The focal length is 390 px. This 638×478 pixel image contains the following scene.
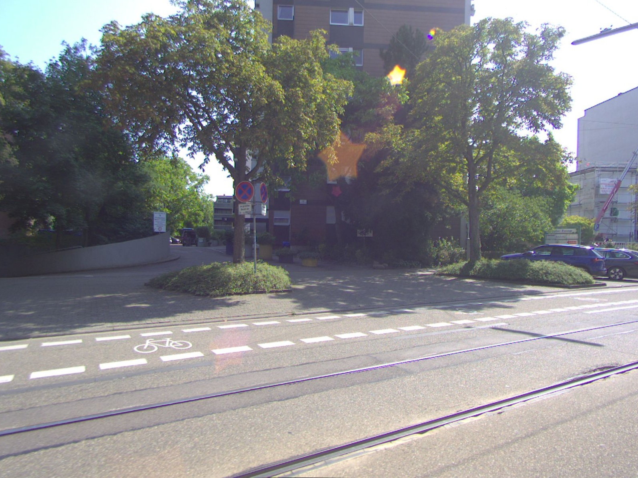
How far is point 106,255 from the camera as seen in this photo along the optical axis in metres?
20.8

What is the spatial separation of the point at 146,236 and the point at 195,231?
20818 mm

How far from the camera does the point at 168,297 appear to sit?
9433mm

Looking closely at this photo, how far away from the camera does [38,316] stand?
7.26 metres

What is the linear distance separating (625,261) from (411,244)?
9.90 metres

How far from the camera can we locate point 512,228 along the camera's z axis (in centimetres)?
2568

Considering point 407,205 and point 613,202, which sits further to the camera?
point 613,202

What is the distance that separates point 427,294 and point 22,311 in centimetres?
999

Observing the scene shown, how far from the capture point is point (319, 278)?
14.8 m

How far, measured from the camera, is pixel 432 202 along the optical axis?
77.4 ft

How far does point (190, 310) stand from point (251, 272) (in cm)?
320

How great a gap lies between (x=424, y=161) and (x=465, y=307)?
31.4 ft

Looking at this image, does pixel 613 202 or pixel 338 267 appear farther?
pixel 613 202

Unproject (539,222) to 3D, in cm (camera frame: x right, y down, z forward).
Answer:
(1538, -112, 2810)

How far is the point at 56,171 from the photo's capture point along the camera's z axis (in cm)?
1887

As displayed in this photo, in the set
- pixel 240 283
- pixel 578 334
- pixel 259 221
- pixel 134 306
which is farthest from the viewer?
pixel 259 221

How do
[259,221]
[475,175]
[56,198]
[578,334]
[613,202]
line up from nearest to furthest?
[578,334], [475,175], [56,198], [259,221], [613,202]

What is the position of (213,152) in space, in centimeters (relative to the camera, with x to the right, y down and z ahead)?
(-315, -249, 1161)

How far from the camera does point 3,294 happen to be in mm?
9390

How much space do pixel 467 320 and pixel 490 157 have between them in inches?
513

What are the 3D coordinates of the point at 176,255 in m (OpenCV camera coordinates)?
(-9.27, 1.03, 25.11)

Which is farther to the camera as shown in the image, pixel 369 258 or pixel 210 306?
pixel 369 258

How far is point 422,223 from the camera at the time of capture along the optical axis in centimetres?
2124
